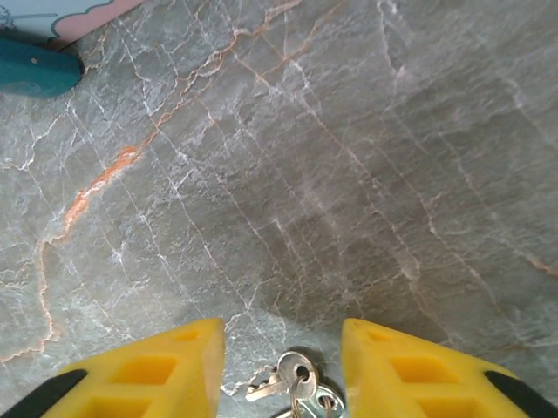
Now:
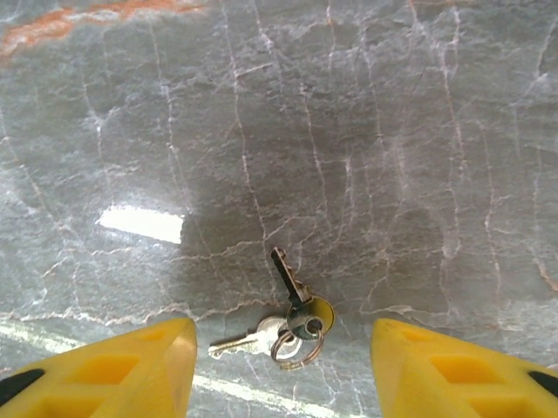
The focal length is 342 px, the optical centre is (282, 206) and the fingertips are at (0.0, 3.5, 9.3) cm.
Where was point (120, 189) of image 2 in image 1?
[146, 298]
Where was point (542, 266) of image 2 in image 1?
[531, 256]
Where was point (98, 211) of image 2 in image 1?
[140, 318]
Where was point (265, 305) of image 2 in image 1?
[275, 369]
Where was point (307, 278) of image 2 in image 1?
[295, 335]
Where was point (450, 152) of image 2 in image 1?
[356, 177]
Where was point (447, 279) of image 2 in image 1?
[427, 303]
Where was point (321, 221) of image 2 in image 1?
[281, 280]
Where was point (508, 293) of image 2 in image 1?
[509, 299]
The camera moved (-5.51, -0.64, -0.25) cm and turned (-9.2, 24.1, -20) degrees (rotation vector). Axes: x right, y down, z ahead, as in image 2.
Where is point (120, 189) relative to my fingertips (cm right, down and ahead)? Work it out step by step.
Same point in image 1: (146, 298)
Lens distortion: small
Without the rotation = (146, 298) rotated by (9.2, -24.1, 20) degrees = (-85, 164)
Parallax in x = -85 - 120 = -205 px
Pixels from centre = -85 - 282 = -367 px
Depth = (focal length * move right - pixels from centre * move ahead) / parallax = (342 * (-5.51) - (-367) * (-0.25)) / (-205) = (-1884.42 - 91.75) / (-205) = -1976.17 / (-205) = 9.6 cm
Right of the camera = (x - centre x) * depth / focal length = (120 - 282) * 9.6 / 342 = -4.5 cm
Down from the camera = (y - centre y) * depth / focal length = (189 - 206) * 9.6 / 342 = -0.5 cm
Offset = (right, down, depth) - fingertips = (-4.5, -0.5, 9.6) - (0.0, 3.5, 9.3) = (-4.5, -4.0, 0.3) cm
Between the fingers? no
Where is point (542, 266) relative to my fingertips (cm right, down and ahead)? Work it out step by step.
Same point in image 1: (531, 256)
Lens distortion: small
Without the rotation = (531, 256) rotated by (9.2, -24.1, 20) degrees = (337, 242)
Parallax in x = 337 - 542 = -205 px
Pixels from centre = 337 - 282 = 55 px
Depth = (focal length * move right - pixels from centre * move ahead) / parallax = (342 * (-5.51) - 55 * (-0.25)) / (-205) = (-1884.42 - (-13.75)) / (-205) = -1870.67 / (-205) = 9.1 cm
Right of the camera = (x - centre x) * depth / focal length = (542 - 282) * 9.1 / 342 = 6.9 cm
Down from the camera = (y - centre y) * depth / focal length = (266 - 206) * 9.1 / 342 = 1.6 cm
Offset = (right, down, depth) - fingertips = (6.9, 1.6, 9.1) - (0.0, 3.5, 9.3) = (6.9, -1.9, -0.2) cm
Between the fingers? no
